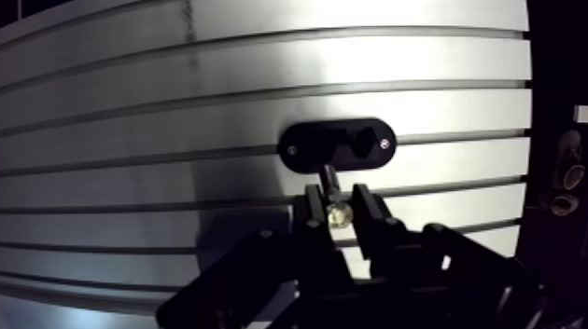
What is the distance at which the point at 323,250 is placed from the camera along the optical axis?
0.372 feet

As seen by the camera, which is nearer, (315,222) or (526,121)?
(315,222)

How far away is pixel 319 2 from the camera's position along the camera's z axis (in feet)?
0.936

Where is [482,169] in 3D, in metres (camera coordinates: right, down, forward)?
(0.188, 0.005, 0.323)

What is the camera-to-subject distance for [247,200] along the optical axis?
13.30 inches

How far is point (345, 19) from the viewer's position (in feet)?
0.948

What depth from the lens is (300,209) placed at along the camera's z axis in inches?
6.34

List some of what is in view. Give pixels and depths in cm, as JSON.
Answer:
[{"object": "holder", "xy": [337, 145], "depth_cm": 30.4}]

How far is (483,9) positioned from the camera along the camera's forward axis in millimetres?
282

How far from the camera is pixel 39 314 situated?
1.225 ft

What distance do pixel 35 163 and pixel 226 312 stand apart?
359 mm

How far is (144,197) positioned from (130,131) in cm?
6.7

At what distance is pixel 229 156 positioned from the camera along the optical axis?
0.328m

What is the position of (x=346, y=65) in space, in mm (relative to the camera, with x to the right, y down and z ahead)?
(46, -85, 300)

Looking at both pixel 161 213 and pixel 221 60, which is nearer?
pixel 221 60

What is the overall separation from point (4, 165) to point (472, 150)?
0.524 metres

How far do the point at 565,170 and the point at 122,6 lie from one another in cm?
163.2
